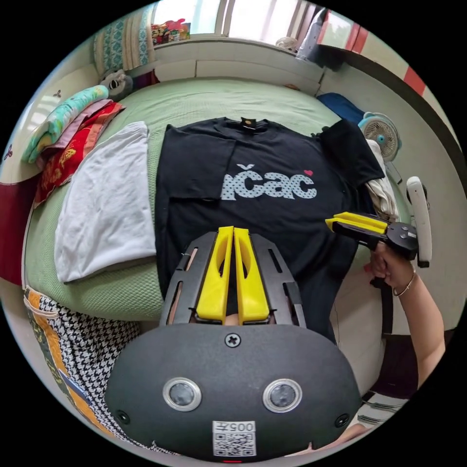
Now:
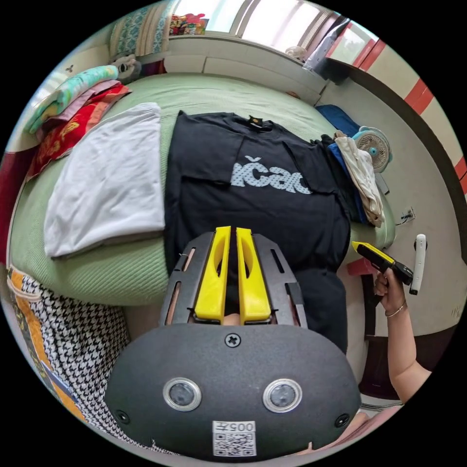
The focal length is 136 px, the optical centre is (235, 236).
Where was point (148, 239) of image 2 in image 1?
[143, 264]
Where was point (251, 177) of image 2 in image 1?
[243, 189]
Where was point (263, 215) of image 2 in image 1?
[256, 230]
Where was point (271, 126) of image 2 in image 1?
[266, 126]
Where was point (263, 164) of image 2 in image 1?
[256, 171]
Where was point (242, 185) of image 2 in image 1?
[233, 198]
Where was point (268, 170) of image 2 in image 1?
[263, 177]
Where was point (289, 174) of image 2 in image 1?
[287, 179]
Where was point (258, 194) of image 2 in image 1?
[250, 207]
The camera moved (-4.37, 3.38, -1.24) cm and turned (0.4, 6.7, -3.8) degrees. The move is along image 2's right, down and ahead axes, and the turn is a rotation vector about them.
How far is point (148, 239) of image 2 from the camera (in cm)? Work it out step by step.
Match in image 1: (143, 264)
Lens distortion: too large to triangulate
Depth ~ 20.1 cm
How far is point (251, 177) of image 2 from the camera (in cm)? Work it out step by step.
Match in image 1: (243, 189)
Lens distortion: small
With the camera's turn undone = (243, 189) rotated by (-0.4, -6.7, 3.8) degrees = (230, 190)
Shift in x = 230 - 251 = -21 px
Pixels from centre = 230 - 235 = -5 px
Depth = (focal length * move right - pixels from centre * move ahead) / shift = (136 * (-4.37) - (-5) * (-1.24)) / (-21) = (-594.32 - 6.2) / (-21) = -600.52 / (-21) = 28.6 cm
